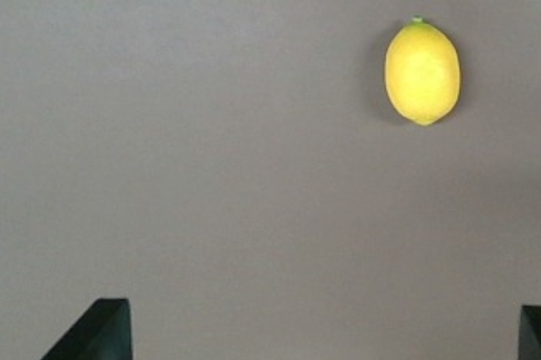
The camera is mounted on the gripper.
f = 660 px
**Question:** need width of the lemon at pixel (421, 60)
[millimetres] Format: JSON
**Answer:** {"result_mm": 62}

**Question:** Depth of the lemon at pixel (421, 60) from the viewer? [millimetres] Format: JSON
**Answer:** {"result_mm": 550}

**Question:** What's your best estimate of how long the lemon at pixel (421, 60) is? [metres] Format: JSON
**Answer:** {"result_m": 0.091}

